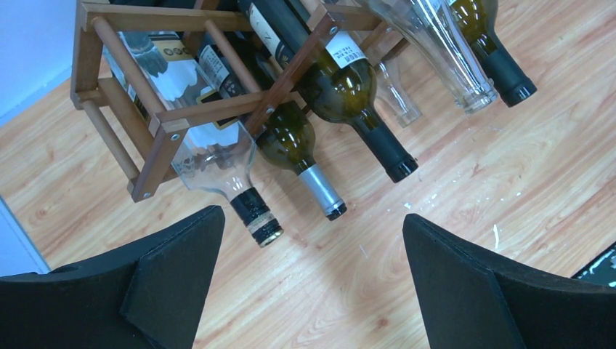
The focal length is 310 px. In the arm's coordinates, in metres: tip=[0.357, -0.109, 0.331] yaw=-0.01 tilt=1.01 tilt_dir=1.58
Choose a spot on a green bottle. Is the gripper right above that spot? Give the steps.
Green bottle: at (285, 139)
Where the gripper would land: (323, 219)
Error right in the picture ≈ -0.043 m
Error up in the picture ≈ 0.092 m
Picture right, in the arm's axes = (cos(yaw), sin(yaw)) = (cos(-0.01), sin(-0.01)) = (1.000, -0.010)
Picture up, in the arm's axes = (-sin(yaw), cos(yaw)) = (0.010, 1.000)
Move = error right × picture right + error up × picture up = -0.043 × (1.000, -0.010) + 0.092 × (0.010, 1.000) = (-0.042, 0.092) m
Target = tip + move = (0.357, -0.109) + (-0.042, 0.092) = (0.315, -0.017) m
Distance to move = √((-0.042)² + 0.092²) = 0.101 m
Lined up (within 0.02 m)? 0.101 ≥ 0.02, so no
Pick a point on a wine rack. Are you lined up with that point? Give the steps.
Wine rack: at (103, 18)
Where the gripper would land: (323, 219)
Error right in the picture ≈ -0.170 m
Error up in the picture ≈ 0.152 m
Picture right, in the arm's axes = (cos(yaw), sin(yaw)) = (cos(-0.01), sin(-0.01)) = (1.000, -0.010)
Picture up, in the arm's axes = (-sin(yaw), cos(yaw)) = (0.010, 1.000)
Move = error right × picture right + error up × picture up = -0.170 × (1.000, -0.010) + 0.152 × (0.010, 1.000) = (-0.168, 0.154) m
Target = tip + move = (0.357, -0.109) + (-0.168, 0.154) = (0.189, 0.045) m
Distance to move = √((-0.168)² + 0.154²) = 0.228 m
Lined up (within 0.02 m)? 0.228 ≥ 0.02, so no
